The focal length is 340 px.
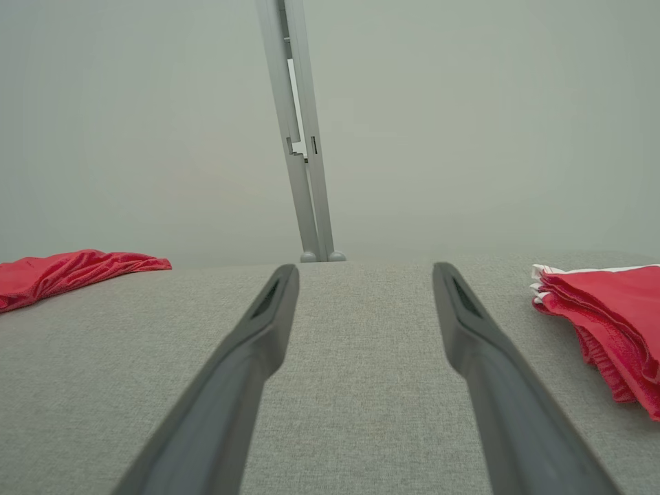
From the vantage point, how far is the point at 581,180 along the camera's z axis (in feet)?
2.119

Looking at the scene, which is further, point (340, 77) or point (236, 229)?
point (236, 229)

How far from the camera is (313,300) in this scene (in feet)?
1.278

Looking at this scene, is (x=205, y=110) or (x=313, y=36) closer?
(x=313, y=36)

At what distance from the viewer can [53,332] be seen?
39.8 centimetres

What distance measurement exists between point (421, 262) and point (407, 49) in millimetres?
402

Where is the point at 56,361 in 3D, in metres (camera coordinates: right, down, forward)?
(-0.270, 0.114, 0.345)

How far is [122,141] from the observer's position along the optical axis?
764mm

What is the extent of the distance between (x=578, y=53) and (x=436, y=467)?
0.704 meters

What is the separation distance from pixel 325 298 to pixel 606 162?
0.644 m

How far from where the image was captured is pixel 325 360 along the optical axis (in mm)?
298

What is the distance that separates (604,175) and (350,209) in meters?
0.523

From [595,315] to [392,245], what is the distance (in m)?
0.538

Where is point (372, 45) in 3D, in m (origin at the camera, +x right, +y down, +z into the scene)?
(0.077, -0.368, 0.605)

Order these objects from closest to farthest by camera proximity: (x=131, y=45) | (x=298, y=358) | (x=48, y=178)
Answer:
(x=298, y=358) < (x=131, y=45) < (x=48, y=178)

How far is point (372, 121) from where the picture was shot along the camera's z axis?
2.171 ft

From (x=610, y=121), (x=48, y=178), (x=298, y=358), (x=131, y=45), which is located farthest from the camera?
(x=48, y=178)

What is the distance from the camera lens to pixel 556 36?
55.2 cm

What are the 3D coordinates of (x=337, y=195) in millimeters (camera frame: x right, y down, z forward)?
(17, -114, 742)

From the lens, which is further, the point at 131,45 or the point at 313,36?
the point at 131,45

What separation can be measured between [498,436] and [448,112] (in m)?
0.671

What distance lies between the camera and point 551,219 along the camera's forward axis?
0.690 metres

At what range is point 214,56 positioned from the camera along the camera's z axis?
0.664 meters
